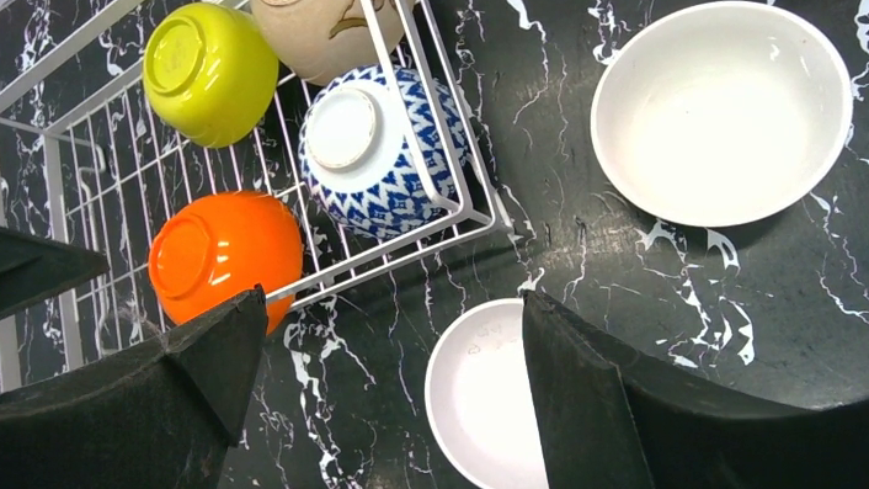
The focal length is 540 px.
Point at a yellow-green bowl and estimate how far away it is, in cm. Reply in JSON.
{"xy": [208, 63], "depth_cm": 37.5}
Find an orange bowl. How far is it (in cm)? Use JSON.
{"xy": [227, 244], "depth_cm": 34.2}
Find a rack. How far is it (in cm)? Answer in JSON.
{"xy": [96, 185], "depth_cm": 55.9}
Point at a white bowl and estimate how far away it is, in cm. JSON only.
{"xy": [723, 102], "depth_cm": 30.4}
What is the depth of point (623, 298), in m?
0.330
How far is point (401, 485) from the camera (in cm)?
37.9
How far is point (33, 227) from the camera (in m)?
0.600
